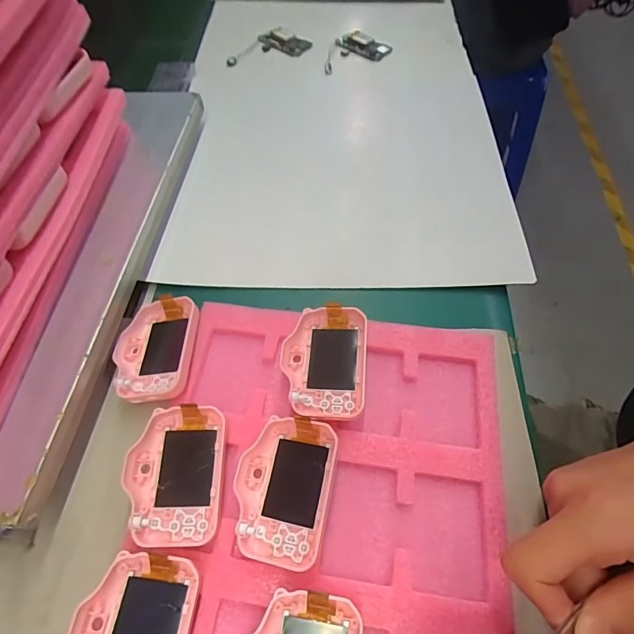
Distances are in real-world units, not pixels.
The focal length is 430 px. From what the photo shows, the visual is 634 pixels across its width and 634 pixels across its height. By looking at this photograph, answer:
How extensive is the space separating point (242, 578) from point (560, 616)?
167 millimetres

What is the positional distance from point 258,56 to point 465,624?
64.2 centimetres

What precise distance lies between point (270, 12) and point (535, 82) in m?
0.779

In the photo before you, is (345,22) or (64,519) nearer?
(64,519)

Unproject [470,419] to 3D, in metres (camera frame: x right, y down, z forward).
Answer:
(0.109, 0.073, 0.306)

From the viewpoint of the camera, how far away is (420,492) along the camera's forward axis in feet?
0.919

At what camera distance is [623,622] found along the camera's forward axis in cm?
19.3

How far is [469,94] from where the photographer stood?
73.8 cm

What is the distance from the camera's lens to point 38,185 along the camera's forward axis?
299mm

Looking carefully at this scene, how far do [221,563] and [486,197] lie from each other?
98.1 centimetres

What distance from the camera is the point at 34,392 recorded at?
291mm

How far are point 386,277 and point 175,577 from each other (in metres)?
0.967

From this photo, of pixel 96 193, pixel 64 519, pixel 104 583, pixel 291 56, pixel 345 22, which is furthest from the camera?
pixel 345 22

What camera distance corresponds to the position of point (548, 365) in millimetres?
1114

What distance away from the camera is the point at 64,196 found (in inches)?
12.66

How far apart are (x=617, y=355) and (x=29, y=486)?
50.39 inches

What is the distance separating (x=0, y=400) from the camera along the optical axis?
0.882 feet

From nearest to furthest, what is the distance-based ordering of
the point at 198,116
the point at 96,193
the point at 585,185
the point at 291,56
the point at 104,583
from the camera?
1. the point at 104,583
2. the point at 96,193
3. the point at 198,116
4. the point at 291,56
5. the point at 585,185

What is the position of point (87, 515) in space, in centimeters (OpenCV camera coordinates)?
(-15.1, 13.0, 28.4)

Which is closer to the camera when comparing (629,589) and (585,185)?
(629,589)

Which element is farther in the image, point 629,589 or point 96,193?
point 96,193

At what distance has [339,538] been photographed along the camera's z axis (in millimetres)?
268

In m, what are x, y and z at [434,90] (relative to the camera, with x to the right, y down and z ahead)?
(0.184, -0.355, 0.675)
